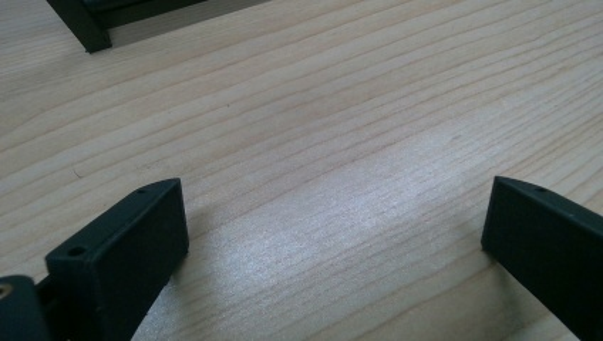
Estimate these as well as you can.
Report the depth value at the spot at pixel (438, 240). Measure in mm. 98 millimetres
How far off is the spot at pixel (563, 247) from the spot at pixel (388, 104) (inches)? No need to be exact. 3 inches
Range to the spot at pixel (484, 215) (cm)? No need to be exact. 10 centimetres
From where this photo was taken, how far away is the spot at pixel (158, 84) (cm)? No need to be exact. 13 centimetres
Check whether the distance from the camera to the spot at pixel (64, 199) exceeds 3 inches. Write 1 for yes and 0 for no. 1
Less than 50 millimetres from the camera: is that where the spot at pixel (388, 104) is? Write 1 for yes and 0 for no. 0
